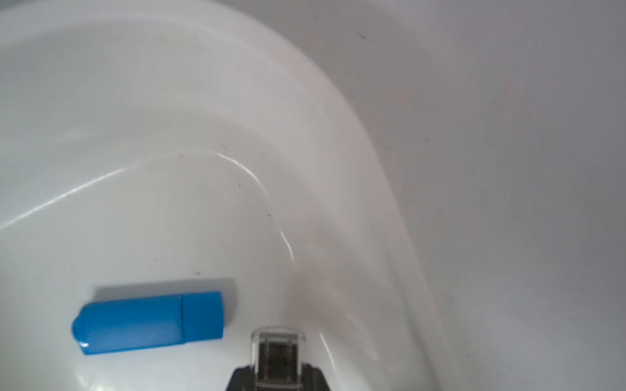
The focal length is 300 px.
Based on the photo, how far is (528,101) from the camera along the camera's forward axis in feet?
0.507

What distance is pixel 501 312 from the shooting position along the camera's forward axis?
14.8 cm

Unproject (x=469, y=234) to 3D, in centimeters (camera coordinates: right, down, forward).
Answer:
(6.8, 1.7, 14.4)

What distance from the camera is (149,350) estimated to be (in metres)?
0.105

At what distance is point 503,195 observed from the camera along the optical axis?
149 mm

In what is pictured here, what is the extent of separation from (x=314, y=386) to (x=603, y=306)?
15.9 cm

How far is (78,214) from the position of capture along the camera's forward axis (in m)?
0.096

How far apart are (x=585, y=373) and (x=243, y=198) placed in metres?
0.181

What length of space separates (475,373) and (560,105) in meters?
0.121

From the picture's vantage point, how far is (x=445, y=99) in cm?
14.3

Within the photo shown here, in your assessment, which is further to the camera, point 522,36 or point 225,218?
point 522,36

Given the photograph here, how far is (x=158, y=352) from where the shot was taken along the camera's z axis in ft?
0.346

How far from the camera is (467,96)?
0.479 ft

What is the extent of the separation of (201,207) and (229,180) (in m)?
0.014

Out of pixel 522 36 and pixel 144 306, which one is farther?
pixel 522 36

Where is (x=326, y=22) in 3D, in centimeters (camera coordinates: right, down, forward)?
(0.4, -6.5, 12.7)

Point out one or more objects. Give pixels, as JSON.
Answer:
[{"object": "storage box", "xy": [27, 65]}]

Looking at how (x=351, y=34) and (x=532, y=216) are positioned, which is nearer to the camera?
(x=351, y=34)
